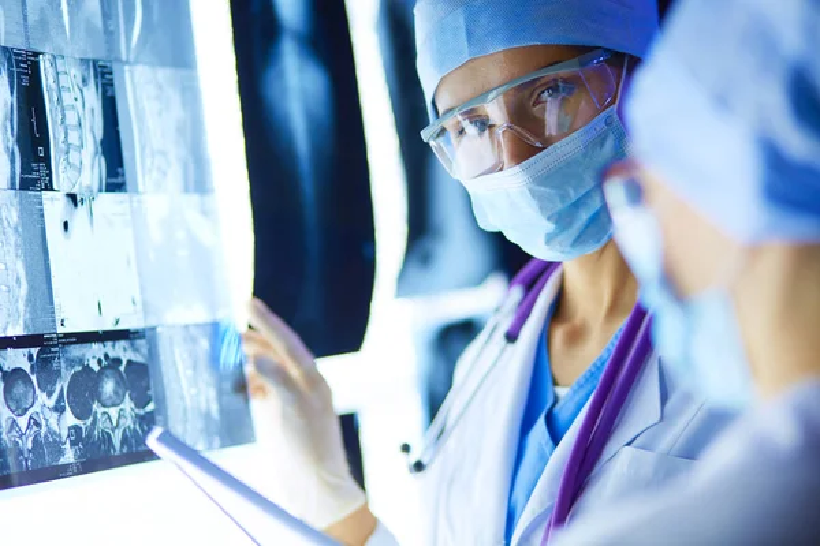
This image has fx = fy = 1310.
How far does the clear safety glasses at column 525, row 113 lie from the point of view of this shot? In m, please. 0.980 meters
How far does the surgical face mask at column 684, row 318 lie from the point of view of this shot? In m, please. 0.694 meters
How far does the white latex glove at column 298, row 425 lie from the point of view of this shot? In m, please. 1.007 meters
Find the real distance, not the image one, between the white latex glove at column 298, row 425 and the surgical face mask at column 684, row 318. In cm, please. 40.0 centimeters
